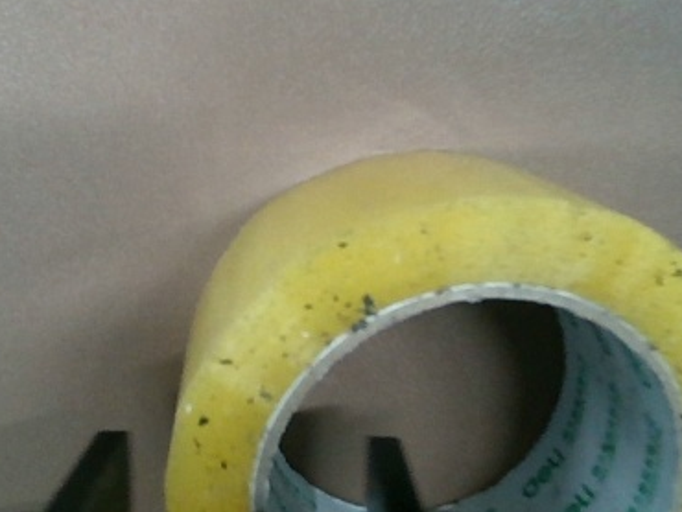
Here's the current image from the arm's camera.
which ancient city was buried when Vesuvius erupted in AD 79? Pompeii
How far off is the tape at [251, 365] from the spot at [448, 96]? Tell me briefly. The distance is about 7.4 cm.
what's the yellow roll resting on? It's resting on a plain brownish surface.
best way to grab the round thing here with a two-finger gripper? Pinch the ring wall, one finger inside the hole.
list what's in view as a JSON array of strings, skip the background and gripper ["roll of yellow tape"]
